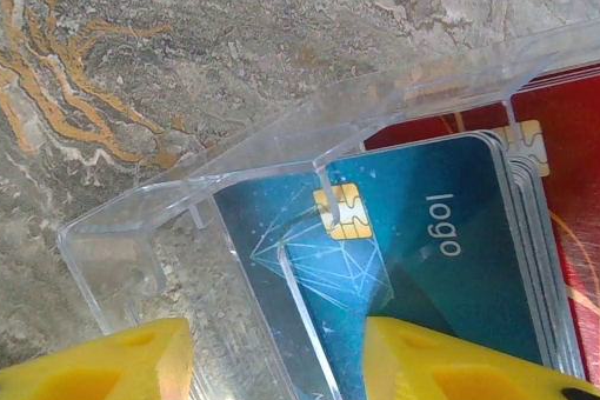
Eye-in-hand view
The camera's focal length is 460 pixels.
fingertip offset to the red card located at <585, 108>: right by 1.9 inches, then up by 1.9 inches, then forward by 0.0 inches
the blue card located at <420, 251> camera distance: 3.1 inches
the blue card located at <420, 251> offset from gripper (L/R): right by 0.9 inches
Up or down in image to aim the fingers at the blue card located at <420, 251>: up
